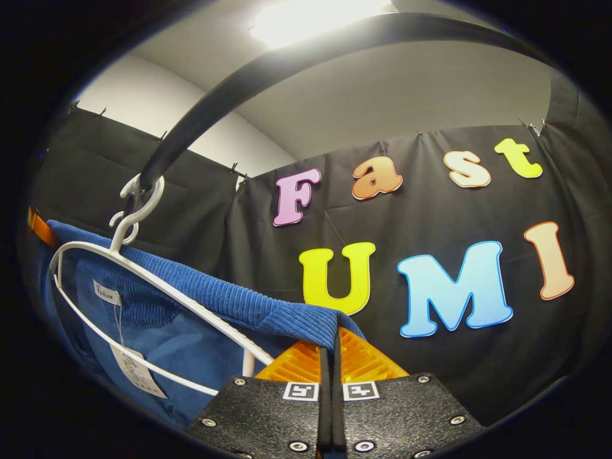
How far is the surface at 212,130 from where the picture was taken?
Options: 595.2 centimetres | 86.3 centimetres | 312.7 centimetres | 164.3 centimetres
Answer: 164.3 centimetres
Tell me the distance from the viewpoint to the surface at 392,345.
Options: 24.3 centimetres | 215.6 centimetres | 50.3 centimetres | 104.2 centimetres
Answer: 50.3 centimetres
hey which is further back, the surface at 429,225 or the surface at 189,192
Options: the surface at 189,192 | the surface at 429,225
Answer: the surface at 189,192
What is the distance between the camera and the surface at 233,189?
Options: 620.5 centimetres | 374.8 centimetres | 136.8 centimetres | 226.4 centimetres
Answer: 136.8 centimetres
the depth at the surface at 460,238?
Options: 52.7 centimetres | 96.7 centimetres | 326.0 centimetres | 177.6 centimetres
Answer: 52.7 centimetres
